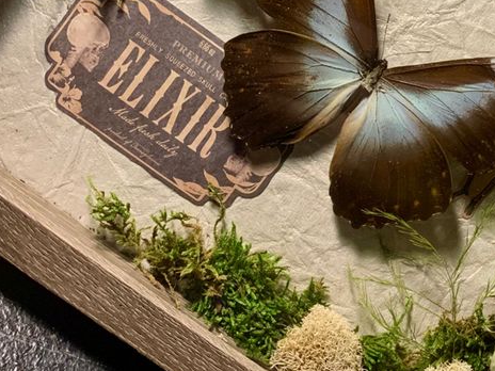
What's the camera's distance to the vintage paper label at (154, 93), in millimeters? 337 mm
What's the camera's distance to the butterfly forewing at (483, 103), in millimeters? 321 mm
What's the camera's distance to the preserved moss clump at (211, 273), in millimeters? 335 mm
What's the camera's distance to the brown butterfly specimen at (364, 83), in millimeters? 331 mm
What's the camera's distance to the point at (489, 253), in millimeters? 341 mm
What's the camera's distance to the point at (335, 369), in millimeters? 327 mm
